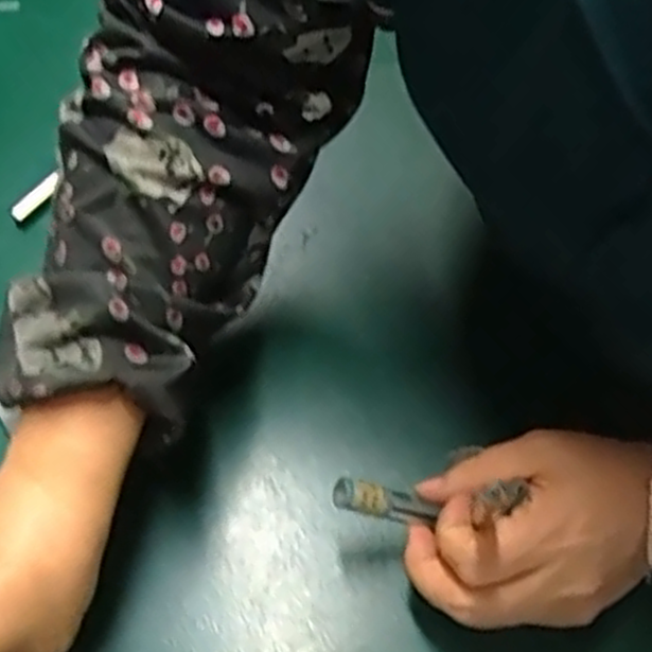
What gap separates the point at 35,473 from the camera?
304mm

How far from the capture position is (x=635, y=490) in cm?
33.7

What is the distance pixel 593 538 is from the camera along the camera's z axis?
331 millimetres

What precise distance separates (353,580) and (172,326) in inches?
5.60

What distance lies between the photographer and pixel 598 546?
0.330 meters

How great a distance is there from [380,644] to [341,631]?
0.67 inches

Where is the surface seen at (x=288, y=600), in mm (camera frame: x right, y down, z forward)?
(-16, 119, 359)

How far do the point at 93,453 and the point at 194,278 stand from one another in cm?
7.8

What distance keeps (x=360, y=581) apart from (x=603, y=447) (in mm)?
118

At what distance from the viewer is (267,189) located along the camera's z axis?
0.344 metres

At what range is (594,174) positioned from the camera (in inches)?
10.66

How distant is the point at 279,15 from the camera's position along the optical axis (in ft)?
0.969

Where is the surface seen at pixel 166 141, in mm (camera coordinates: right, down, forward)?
(-58, -66, 314)

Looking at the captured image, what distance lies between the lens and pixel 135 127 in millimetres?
316

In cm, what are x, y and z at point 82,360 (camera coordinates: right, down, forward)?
(-8.8, 1.3, 30.1)

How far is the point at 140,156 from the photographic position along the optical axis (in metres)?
0.312
